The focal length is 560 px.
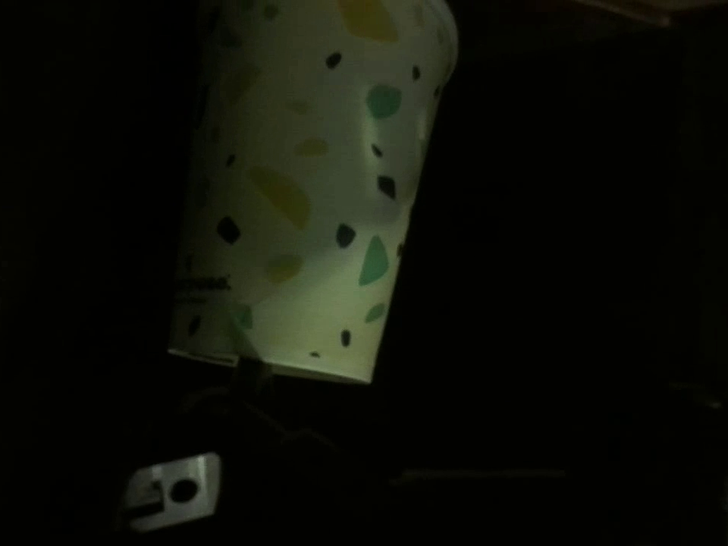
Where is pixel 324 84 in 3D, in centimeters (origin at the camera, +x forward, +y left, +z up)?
(14.3, 1.0, 4.9)

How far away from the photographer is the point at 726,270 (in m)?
0.14

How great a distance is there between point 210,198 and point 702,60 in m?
0.14

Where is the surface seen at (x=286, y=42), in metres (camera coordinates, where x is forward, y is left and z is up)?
(0.143, 0.020, 0.060)

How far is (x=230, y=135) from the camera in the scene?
146 mm

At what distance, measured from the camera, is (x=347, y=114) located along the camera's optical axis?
145mm

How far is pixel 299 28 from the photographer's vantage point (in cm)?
14.3

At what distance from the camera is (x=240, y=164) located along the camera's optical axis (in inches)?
5.68

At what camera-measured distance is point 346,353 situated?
5.86 inches

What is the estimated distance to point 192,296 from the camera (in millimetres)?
147

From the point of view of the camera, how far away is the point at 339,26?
144 millimetres

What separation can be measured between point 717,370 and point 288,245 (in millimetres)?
107

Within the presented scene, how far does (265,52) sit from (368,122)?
32 millimetres

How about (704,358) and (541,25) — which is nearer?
(704,358)

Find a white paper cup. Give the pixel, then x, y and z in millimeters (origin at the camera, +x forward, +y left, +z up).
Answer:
[301,221], at (142, 16, 13)

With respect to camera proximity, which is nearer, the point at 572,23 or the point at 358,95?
the point at 358,95

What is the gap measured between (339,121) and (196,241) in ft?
0.16

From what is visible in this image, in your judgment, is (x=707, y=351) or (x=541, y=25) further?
(x=541, y=25)
